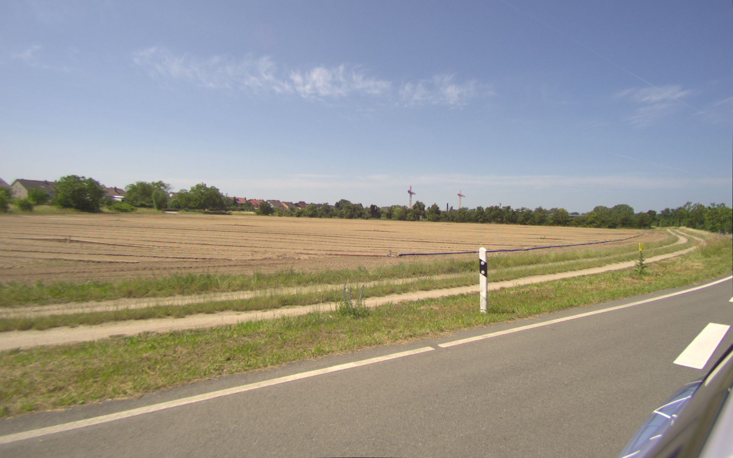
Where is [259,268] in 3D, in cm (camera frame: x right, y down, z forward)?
(-316, 131, 1175)

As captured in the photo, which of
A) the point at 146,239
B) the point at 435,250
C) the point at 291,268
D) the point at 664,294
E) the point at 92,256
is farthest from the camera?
the point at 146,239

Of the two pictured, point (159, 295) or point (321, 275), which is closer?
point (159, 295)

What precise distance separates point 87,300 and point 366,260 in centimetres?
934

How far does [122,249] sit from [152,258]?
5.72 metres

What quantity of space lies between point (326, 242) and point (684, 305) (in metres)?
20.5

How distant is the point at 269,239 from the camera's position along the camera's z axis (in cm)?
2680

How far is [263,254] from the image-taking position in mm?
16274

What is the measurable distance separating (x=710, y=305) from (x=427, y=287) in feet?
18.8

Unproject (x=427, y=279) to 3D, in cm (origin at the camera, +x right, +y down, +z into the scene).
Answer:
(179, 146, 1037)

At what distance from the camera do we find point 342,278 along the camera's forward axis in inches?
432

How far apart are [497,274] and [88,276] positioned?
37.6 ft

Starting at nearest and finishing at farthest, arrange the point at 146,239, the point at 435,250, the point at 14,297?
the point at 14,297 → the point at 435,250 → the point at 146,239

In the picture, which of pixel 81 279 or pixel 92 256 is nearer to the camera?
pixel 81 279

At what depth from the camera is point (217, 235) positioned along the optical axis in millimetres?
28689

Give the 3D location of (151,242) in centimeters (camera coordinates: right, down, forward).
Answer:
(-1210, 101, 2184)

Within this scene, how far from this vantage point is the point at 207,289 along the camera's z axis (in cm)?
911

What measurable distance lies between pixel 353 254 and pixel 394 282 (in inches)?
315

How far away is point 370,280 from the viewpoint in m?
11.3

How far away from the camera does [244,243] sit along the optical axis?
23.4 m

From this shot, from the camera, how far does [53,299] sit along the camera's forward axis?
7677 mm

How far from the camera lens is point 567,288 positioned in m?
9.12

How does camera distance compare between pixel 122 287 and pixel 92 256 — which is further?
pixel 92 256
